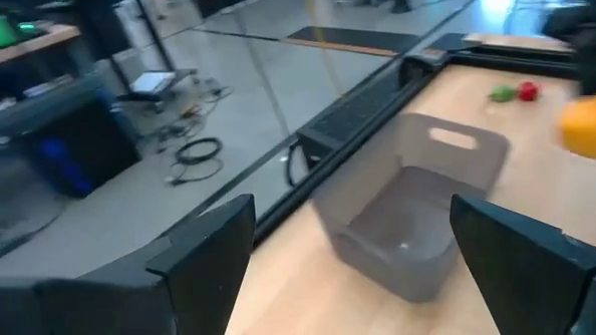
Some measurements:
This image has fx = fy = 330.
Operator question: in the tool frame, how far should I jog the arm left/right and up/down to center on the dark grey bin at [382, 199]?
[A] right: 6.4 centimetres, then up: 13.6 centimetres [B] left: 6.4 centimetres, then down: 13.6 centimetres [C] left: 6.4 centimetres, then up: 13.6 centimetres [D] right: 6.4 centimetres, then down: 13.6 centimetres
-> D
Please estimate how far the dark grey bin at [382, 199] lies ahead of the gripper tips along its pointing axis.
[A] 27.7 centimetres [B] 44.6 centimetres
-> A
